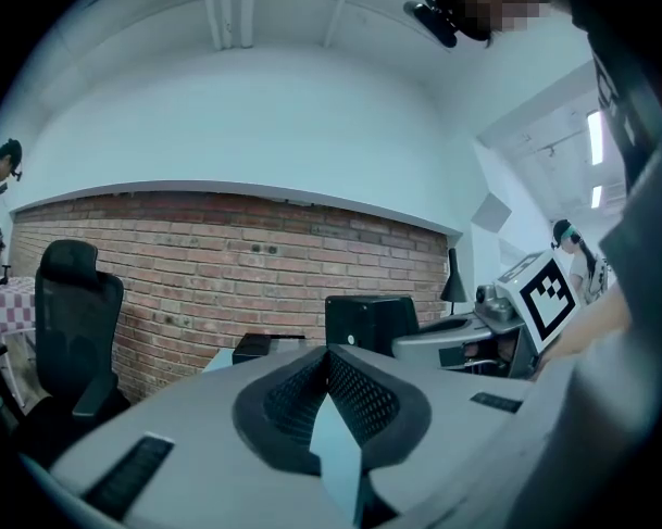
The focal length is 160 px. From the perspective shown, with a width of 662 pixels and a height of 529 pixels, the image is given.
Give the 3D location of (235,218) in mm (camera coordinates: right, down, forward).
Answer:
(-406, -195, 625)

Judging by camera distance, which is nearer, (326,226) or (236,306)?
(236,306)

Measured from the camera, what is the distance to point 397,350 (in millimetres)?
155

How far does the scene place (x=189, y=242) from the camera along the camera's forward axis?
0.563 m

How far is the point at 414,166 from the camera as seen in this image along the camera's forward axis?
757 mm

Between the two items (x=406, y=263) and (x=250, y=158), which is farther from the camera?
(x=406, y=263)

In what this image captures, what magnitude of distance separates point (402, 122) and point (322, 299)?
1.157 metres

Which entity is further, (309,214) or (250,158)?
(309,214)

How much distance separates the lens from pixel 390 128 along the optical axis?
29.37 inches

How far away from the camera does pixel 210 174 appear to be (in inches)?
19.13

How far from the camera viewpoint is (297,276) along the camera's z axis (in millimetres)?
677

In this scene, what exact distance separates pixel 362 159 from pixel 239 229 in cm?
62.5

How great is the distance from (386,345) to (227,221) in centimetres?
72.6

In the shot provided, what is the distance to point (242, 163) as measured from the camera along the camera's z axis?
0.523 metres

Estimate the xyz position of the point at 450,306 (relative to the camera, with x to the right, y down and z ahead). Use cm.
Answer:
(74.2, 26.3, 87.1)

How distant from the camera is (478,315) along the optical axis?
0.145m

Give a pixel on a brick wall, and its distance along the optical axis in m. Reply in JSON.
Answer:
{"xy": [198, 272], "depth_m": 0.567}

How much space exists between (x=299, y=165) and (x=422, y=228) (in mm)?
754
